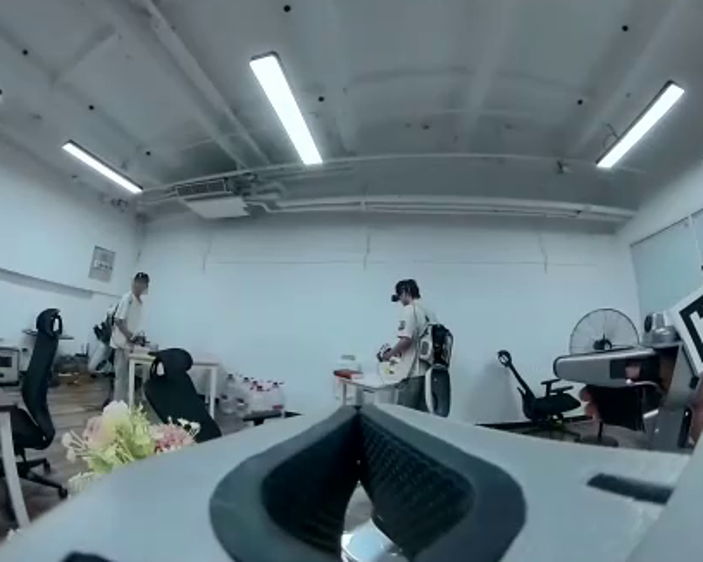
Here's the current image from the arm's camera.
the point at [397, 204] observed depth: 10.2 ft
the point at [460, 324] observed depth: 10.3 ft
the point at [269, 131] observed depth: 9.9 ft
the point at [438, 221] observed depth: 11.5 ft
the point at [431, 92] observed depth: 8.3 ft
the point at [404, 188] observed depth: 11.9 ft
